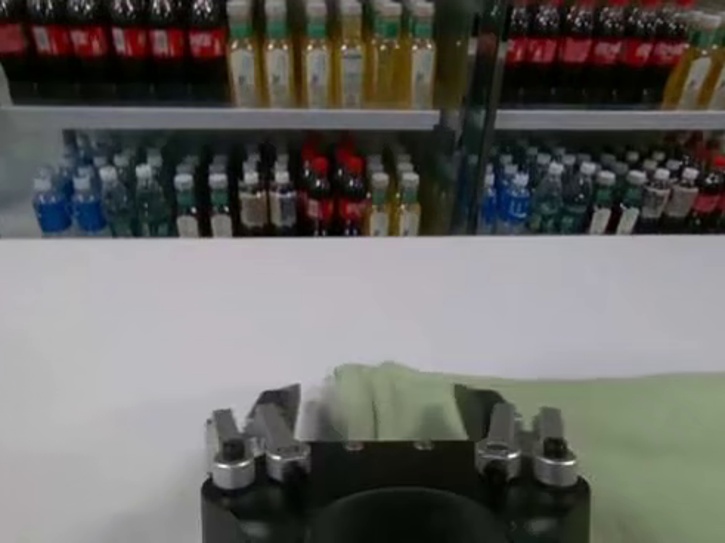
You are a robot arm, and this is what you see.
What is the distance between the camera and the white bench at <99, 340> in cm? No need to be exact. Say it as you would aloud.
twenty-seven centimetres
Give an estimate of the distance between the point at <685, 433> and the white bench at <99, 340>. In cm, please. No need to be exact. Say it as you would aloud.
thirty-two centimetres
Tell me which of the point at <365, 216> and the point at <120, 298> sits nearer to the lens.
the point at <120, 298>
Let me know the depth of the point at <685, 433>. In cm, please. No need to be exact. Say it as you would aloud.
twenty-five centimetres
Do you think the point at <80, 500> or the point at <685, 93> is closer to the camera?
the point at <80, 500>
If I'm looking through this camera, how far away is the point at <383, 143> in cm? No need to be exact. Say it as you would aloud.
one hundred twenty-seven centimetres
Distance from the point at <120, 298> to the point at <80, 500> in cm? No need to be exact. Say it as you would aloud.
fourteen centimetres
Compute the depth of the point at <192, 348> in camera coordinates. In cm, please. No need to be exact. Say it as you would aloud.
twenty-seven centimetres
